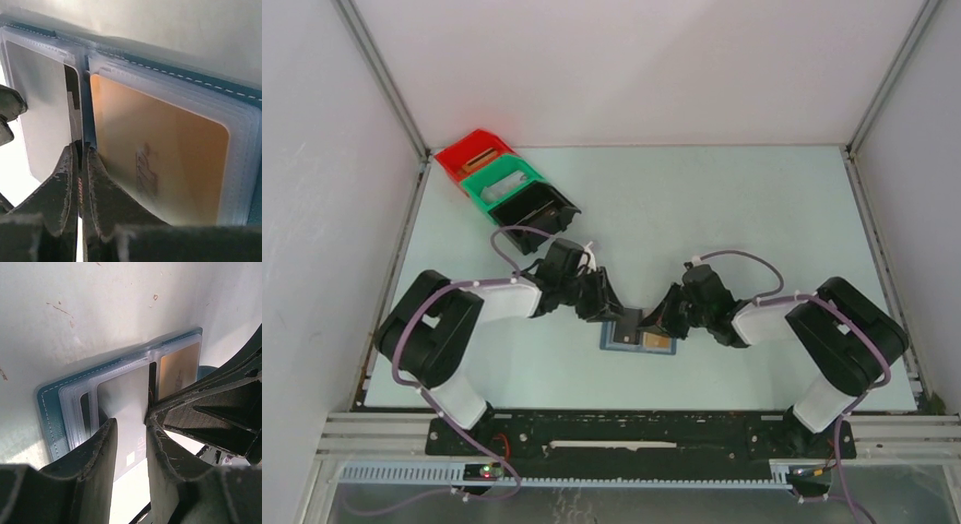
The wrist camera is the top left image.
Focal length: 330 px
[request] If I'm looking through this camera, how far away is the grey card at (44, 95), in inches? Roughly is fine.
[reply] Roughly 6 in from the viewpoint.
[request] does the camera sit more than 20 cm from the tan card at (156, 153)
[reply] No.
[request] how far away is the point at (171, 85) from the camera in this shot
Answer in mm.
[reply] 98 mm.
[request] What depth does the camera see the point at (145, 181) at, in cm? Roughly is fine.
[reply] 12 cm, roughly.
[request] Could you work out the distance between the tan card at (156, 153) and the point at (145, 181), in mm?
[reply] Best guess: 16 mm.
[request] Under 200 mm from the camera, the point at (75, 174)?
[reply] Yes.
